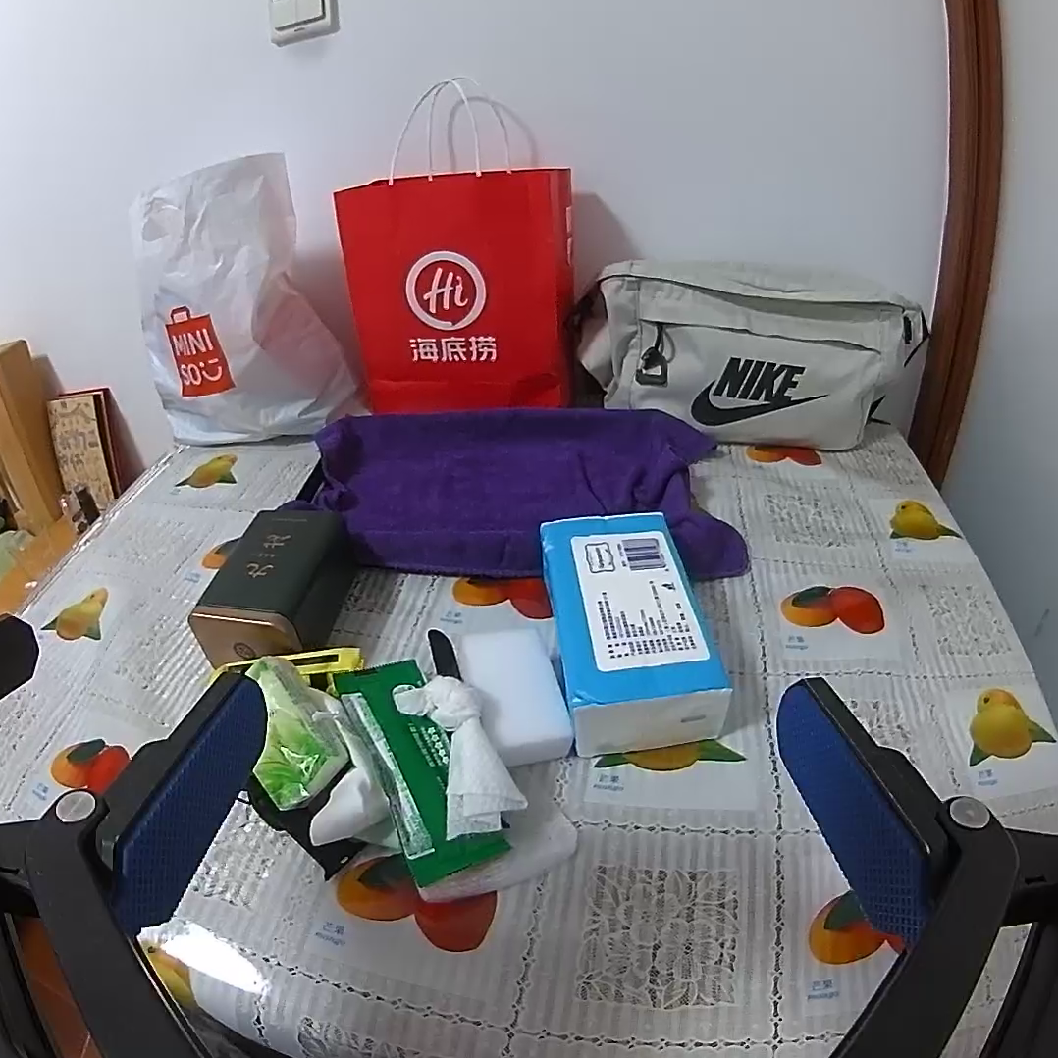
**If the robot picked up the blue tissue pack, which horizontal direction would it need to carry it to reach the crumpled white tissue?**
Left

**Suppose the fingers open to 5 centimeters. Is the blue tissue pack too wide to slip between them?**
Yes

